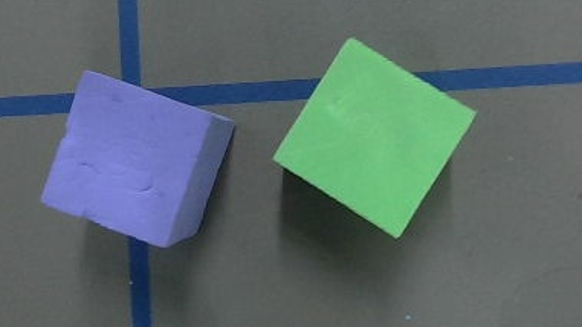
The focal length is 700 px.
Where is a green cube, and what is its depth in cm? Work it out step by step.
Pixel: (376, 132)
Edges: (310, 96), (436, 175)
Size in the image = sqrt((436 - 310)**2 + (175 - 96)**2) = 149 px
Physical size ~ 5.9 cm
Depth = focal length * physical size / size in the image = 700 * 5.9 / 149 = 27.7 cm
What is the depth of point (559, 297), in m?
0.33
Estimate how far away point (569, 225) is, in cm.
32.9
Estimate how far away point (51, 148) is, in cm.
35.6
